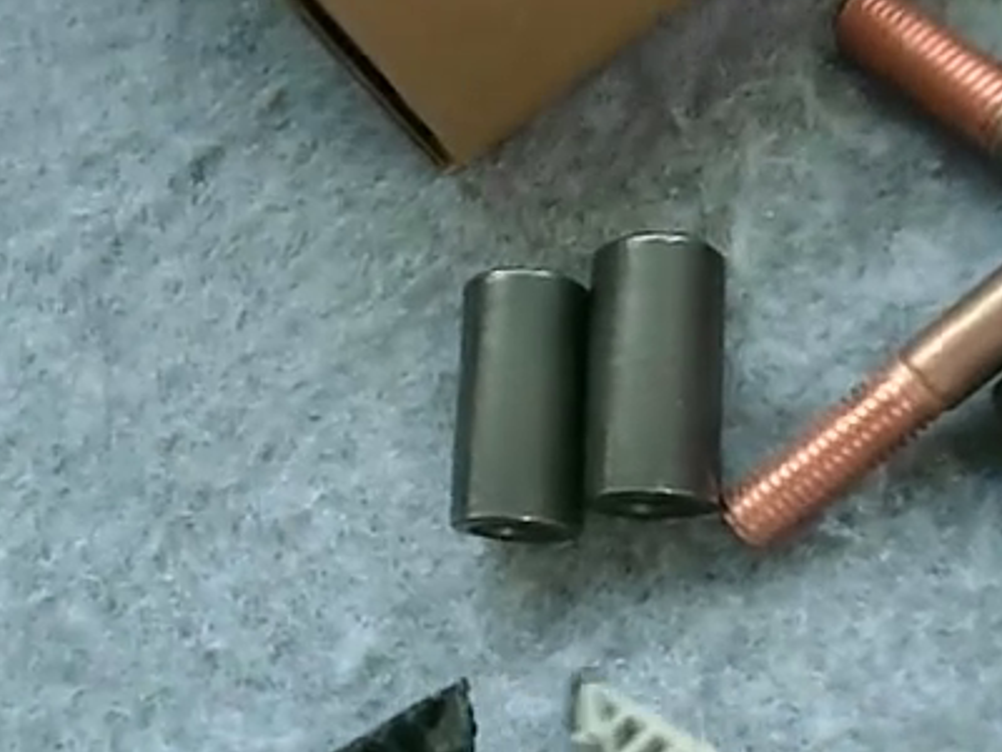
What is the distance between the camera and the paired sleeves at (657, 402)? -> 14.1 cm
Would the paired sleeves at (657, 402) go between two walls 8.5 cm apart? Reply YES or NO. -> YES
